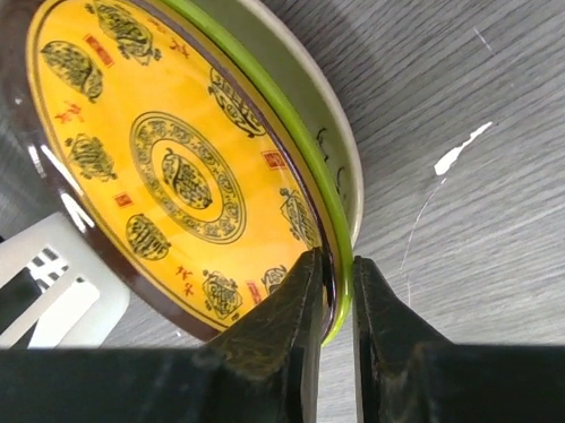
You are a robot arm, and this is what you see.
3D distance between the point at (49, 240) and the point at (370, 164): 0.159 m.
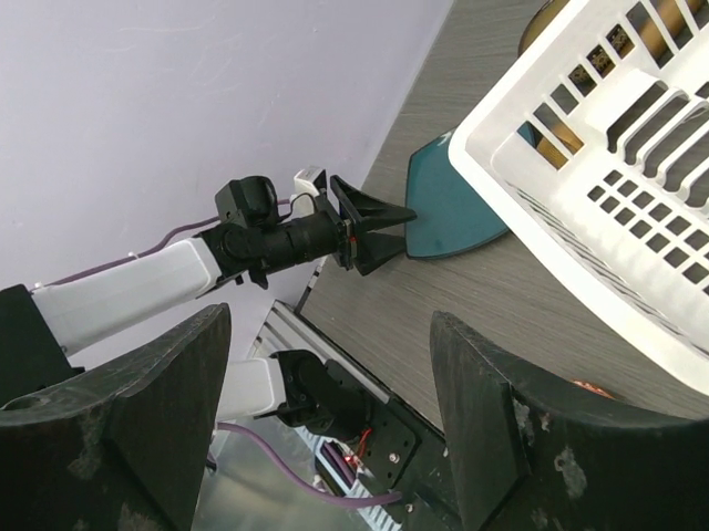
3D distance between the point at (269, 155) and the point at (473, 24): 0.365 m.
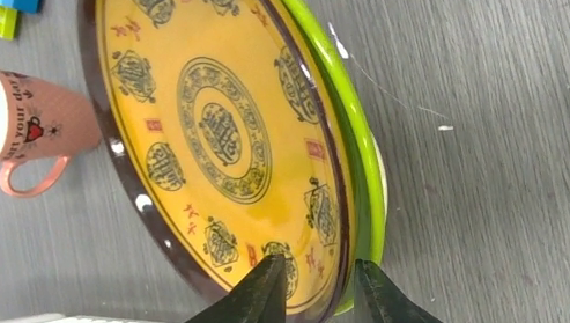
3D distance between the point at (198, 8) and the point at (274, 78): 0.038 m.
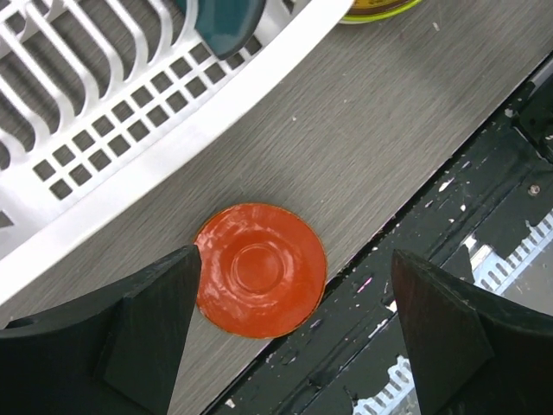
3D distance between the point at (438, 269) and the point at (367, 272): 0.240 m.
